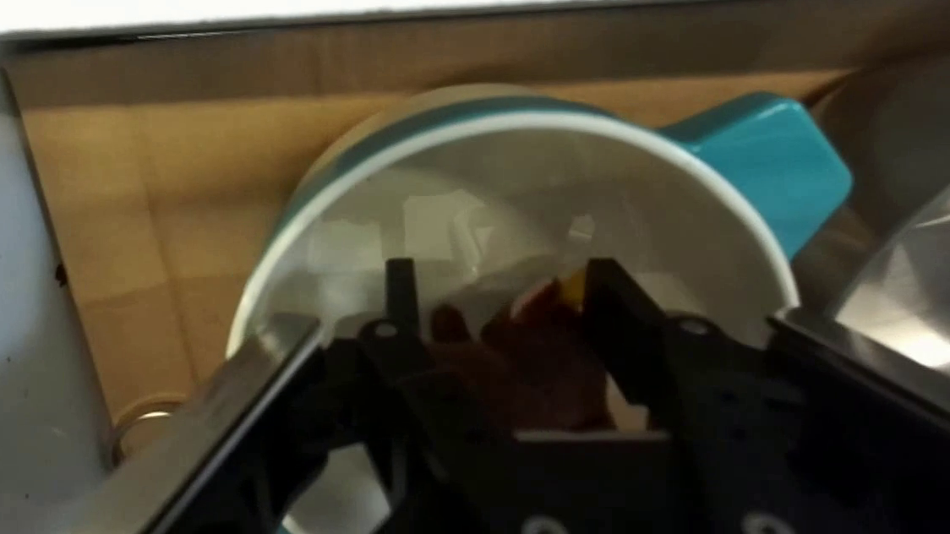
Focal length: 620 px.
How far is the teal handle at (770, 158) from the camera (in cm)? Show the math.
Real size ≈ 4.0 cm
Edge pixels: (718, 107), (829, 216)
Size in the image = √((829 - 718)² + (216 - 107)²) = 156 px
Distance from the camera = focal length · real size / size in the image = 620 · 4.0 / 156 = 15.9 cm
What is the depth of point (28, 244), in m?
0.172
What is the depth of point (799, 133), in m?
0.155
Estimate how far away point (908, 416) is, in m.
0.096
